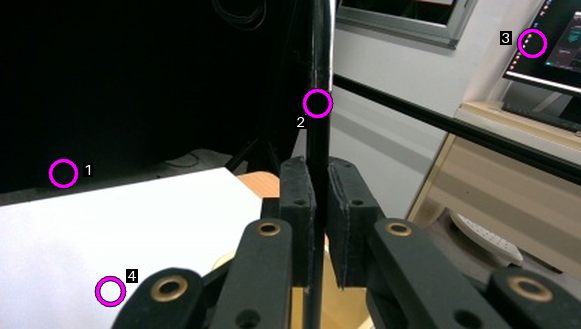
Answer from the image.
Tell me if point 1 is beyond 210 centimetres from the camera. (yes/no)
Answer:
No.
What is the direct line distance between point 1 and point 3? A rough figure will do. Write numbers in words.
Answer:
Two hundred one centimetres.
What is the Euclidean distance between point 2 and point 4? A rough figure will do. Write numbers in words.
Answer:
Twenty-seven centimetres.
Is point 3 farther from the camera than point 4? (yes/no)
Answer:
Yes.
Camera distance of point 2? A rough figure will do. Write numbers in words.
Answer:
Eight centimetres.
